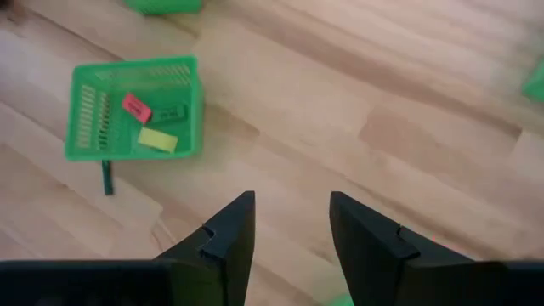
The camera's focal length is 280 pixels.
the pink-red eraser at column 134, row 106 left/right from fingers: 18cm to the left.
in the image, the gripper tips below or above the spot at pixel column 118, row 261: Above.
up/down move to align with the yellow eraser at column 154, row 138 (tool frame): 5cm down.
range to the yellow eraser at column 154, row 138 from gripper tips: 28cm.
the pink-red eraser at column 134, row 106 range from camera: 35cm.
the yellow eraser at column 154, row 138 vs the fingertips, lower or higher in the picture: Higher.
